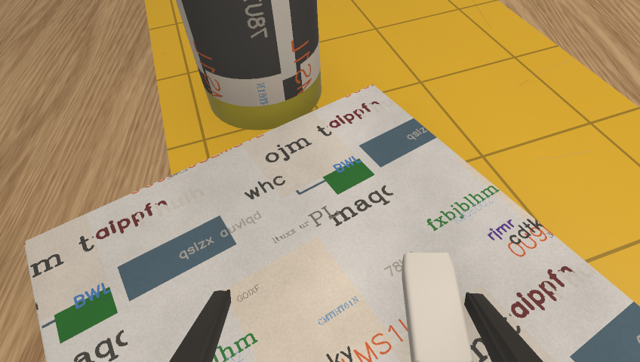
Question: up or down in the picture so the gripper points at the spot at pixel (23, 4)
Answer: Up, in the camera frame.

Question: up or down in the picture so the gripper points at the spot at pixel (56, 39)
Answer: Up, in the camera frame.

Question: To line the hand up with the USB stick, how far left or right, and how far up or down, in cm?
Answer: Approximately 2.5 cm to the right and 0.0 cm down.

Question: how far is the spot at pixel (23, 4) in front of gripper along the direction its pointing
Measure in cm.
Answer: Approximately 22.0 cm.

Question: how far is the spot at pixel (632, 246) off the gripper centerline, left or right, in cm?
Answer: From here, 10.7 cm to the right.

Question: Determine if the spot at pixel (23, 4) is positioned left of the end effector. (Y/N)
Answer: Y

